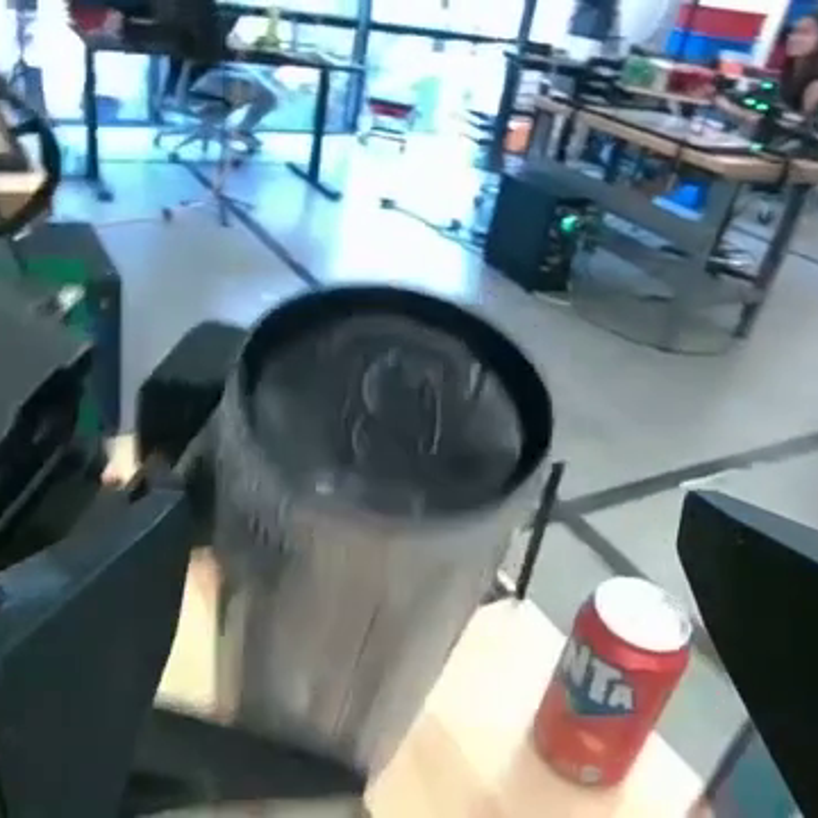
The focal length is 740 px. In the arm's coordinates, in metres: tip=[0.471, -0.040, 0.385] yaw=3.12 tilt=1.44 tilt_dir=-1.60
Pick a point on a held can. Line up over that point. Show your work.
Held can: pixel (378, 455)
Going straight down, the gripper lands at: (450, 548)
Gap right in the picture ≈ -0.011 m
Gap up in the picture ≈ 0.019 m
Picture right, in the arm's axes = (cos(yaw), sin(yaw)) = (cos(3.12), sin(3.12)) = (-1.000, 0.022)
Picture up, in the arm's axes = (-sin(yaw), cos(yaw)) = (-0.022, -1.000)
Move = gap right · picture right + gap up · picture up = -0.011 · (-1.000, 0.022) + 0.019 · (-0.022, -1.000) = (0.011, -0.019) m
New position = tip + move = (0.471, -0.040) + (0.011, -0.019) = (0.482, -0.059) m
Distance to move = √(0.011² + (-0.019)²) = 0.022 m
Lined up before the move (within 0.02 m)? 0.022 ≥ 0.02, so no
